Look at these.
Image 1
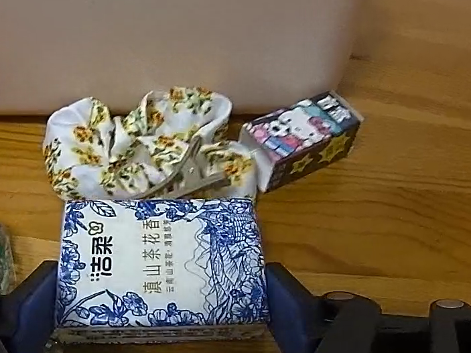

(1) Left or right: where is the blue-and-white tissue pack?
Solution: left
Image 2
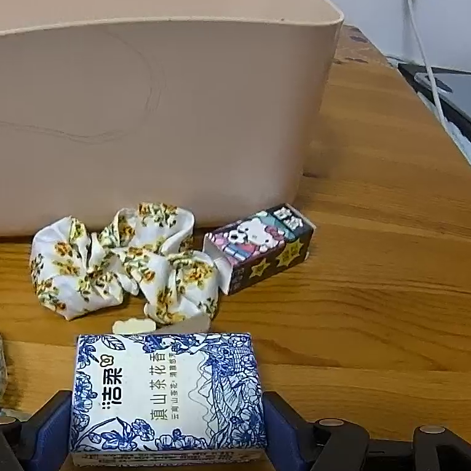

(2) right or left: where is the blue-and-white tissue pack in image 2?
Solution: left
